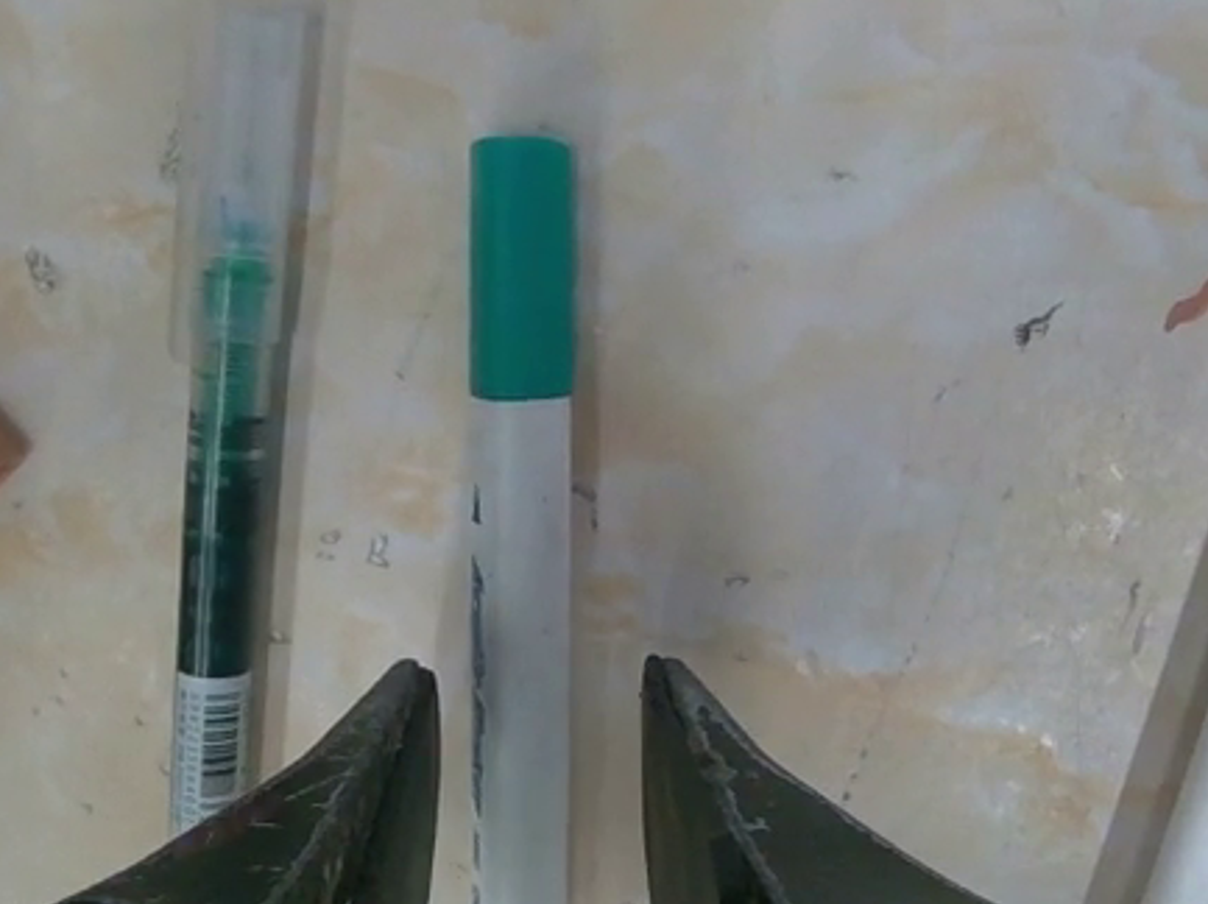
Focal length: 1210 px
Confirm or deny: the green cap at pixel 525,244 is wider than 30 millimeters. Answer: no
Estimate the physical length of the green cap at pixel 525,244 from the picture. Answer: 30 millimeters
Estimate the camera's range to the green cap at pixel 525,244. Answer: 140 millimeters
